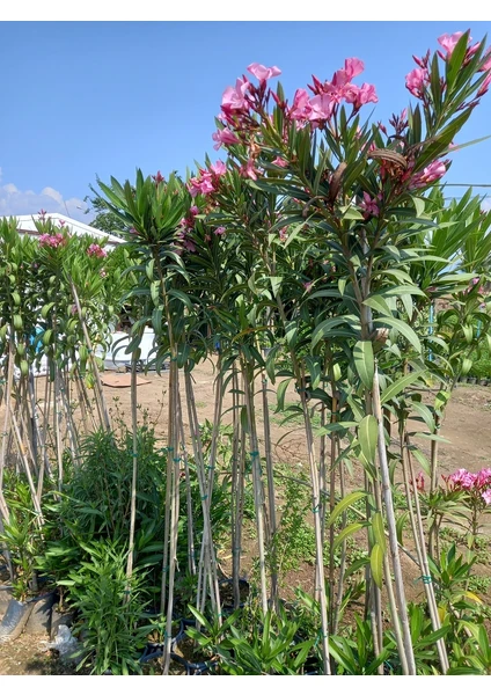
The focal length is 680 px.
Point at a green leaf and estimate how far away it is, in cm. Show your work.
Pixel: (364, 361)
Edges: (361, 341), (369, 389)
Size in the image = sqrt((369 - 361)^2 + (389 - 341)^2) = 49 px
Real size ≈ 12.3 cm
Distance = focal length * real size / size in the image = 680 * 12.3 / 49 = 170.7 cm
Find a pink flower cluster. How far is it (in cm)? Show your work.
Pixel: (331, 95)
Edges: (290, 117), (366, 82)
Size in the image = sqrt((366 - 290)^2 + (117 - 82)^2) = 84 px
Real size ≈ 20.3 cm
Distance = focal length * real size / size in the image = 680 * 20.3 / 84 = 164.3 cm
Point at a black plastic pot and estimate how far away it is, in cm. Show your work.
Pixel: (41, 614)
Edges: (34, 634), (51, 591)
Size in the image = sqrt((51 - 34)^2 + (634 - 591)^2) = 46 px
Real size ≈ 19.5 cm
Distance = focal length * real size / size in the image = 680 * 19.5 / 46 = 288.3 cm
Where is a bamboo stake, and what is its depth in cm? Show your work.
Pixel: (391, 527)
Edges: (375, 360), (410, 673)
Size in the image = sqrt((410 - 375)^2 + (673 - 360)^2) = 315 px
Real size ≈ 81.2 cm
Distance = focal length * real size / size in the image = 680 * 81.2 / 315 = 175.3 cm
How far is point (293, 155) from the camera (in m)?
1.68
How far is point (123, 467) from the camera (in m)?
2.88
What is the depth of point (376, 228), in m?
1.74
